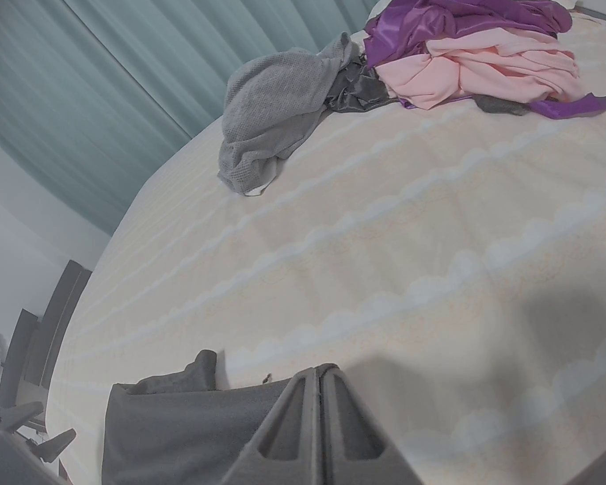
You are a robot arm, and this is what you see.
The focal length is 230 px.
The depth of the surface at (200, 368) is 151 millimeters.
Between the surface at (200, 368) and the surface at (311, 257), the distance is 122 millimeters.
Taking depth into account, the surface at (263, 228) and the surface at (225, 408) are 166 millimeters apart.
Comparing how far the surface at (263, 228) and the surface at (225, 408) are from the camera, the nearer is the surface at (225, 408).
From the lens, the surface at (184, 225) is about 377 millimeters away.
From the camera's viewpoint, the farther of the surface at (152, 372) and the surface at (311, 257) is the surface at (152, 372).
The surface at (152, 372) and the surface at (184, 225) sit about 245 millimeters from each other.
